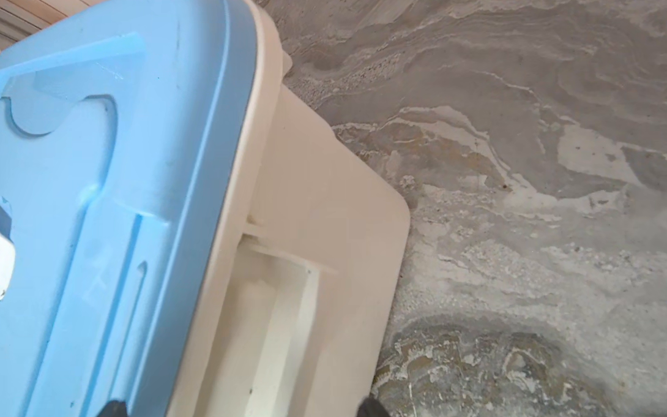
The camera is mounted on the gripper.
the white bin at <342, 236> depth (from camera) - 19.1cm
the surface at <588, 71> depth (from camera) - 23.4cm
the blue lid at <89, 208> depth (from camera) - 12.7cm
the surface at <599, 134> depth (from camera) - 22.6cm
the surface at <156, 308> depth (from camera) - 9.7cm
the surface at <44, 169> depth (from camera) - 15.9cm
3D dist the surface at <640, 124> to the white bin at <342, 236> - 14.2cm
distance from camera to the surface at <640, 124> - 21.9cm
